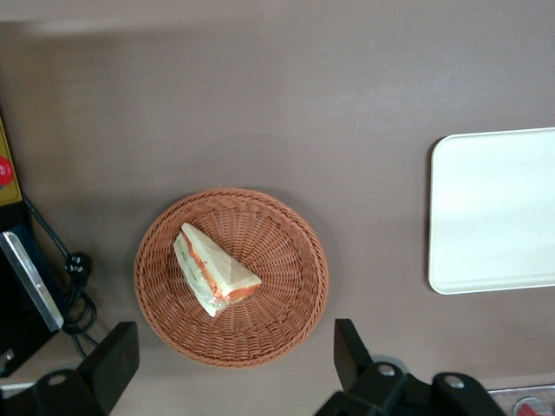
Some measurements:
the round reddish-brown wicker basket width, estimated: 291 mm
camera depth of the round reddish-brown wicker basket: 553 mm
